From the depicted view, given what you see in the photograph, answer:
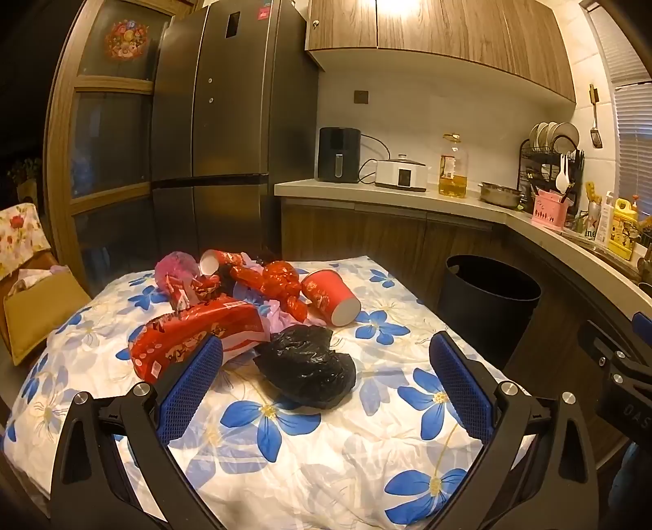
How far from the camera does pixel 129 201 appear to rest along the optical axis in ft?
3.311

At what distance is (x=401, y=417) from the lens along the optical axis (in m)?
0.235

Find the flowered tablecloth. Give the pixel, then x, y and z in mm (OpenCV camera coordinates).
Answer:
[285,449], at (-37, 177, 196)

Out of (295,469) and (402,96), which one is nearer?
(295,469)

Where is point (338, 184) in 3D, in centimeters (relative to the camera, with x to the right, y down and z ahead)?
(6.3, -37.9, 111.4)

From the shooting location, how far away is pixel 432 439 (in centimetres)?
20.5

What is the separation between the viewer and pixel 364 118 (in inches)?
51.80

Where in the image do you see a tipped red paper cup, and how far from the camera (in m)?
(330,298), 0.367 m

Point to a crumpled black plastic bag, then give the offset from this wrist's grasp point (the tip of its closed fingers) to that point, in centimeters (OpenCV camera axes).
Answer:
(308, 369), offset (-1.6, 6.7, 10.5)

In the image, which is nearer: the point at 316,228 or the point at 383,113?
the point at 316,228

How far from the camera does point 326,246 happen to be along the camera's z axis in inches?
42.64

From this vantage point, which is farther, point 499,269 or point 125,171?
point 125,171

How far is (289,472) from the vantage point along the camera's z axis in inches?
6.81

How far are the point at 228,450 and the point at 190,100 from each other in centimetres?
124.8

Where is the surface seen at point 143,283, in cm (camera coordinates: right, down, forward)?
(-41.5, 3.9, 46.9)

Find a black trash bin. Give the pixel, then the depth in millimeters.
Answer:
(489, 302), 352 millimeters

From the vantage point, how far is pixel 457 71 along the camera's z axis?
0.916 m

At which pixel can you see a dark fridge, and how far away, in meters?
(228, 102), 0.808 meters

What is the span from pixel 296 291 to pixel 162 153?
1135mm

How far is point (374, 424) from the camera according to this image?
0.228 m

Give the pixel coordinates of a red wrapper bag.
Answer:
(196, 338)

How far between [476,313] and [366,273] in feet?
0.998

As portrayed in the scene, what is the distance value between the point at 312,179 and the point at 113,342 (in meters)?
1.290
